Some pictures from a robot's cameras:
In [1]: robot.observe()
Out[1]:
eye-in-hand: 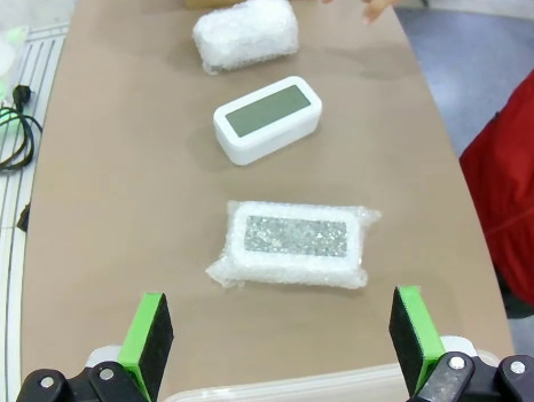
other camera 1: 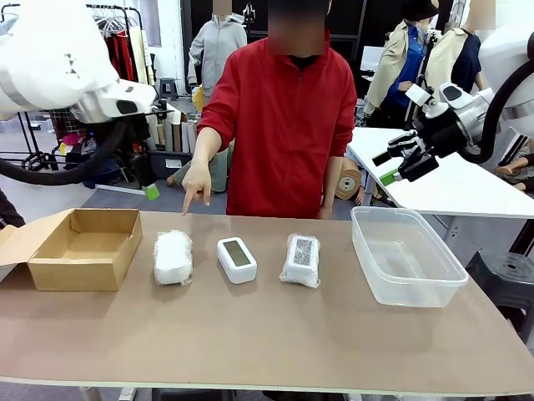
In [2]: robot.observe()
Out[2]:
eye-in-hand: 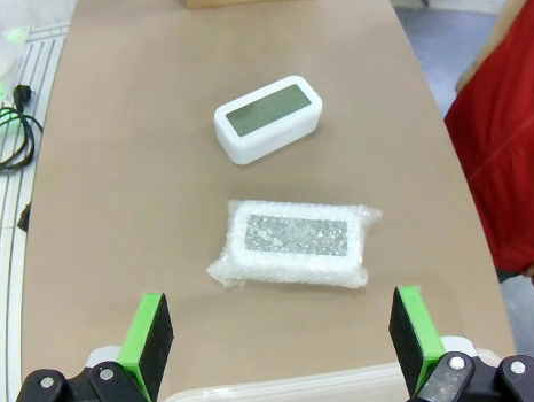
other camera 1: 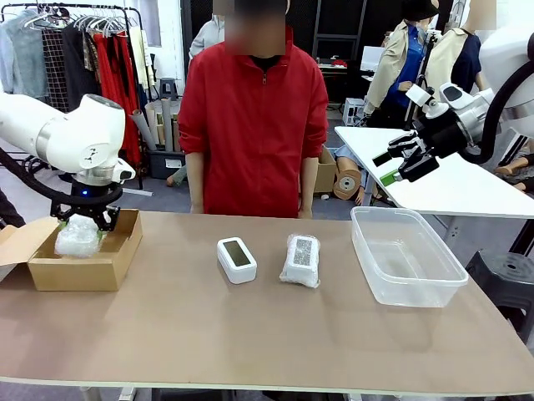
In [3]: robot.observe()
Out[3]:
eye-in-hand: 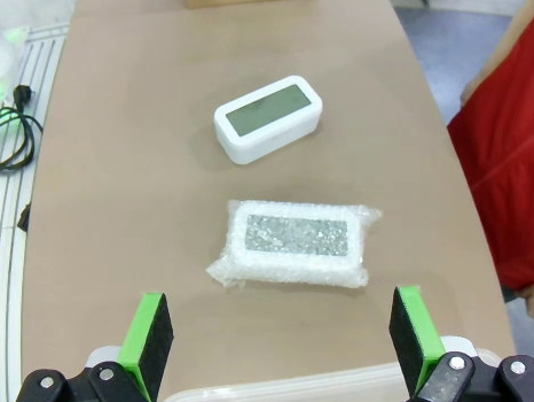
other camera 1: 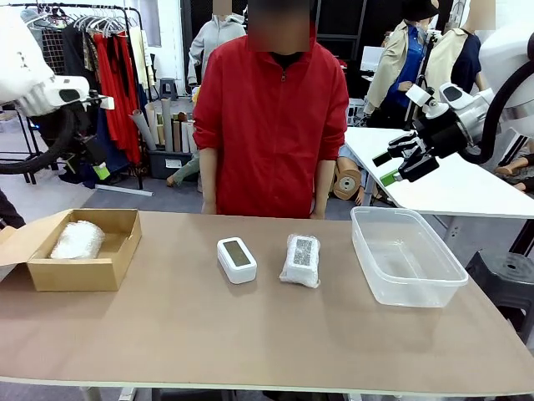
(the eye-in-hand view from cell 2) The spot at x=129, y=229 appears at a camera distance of 49.7 centimetres.
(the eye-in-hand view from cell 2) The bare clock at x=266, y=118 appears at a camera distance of 51.9 centimetres.
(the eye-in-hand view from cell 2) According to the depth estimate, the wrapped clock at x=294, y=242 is 43.8 centimetres from the camera.
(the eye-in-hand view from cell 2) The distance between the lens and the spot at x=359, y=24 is 67.1 centimetres.
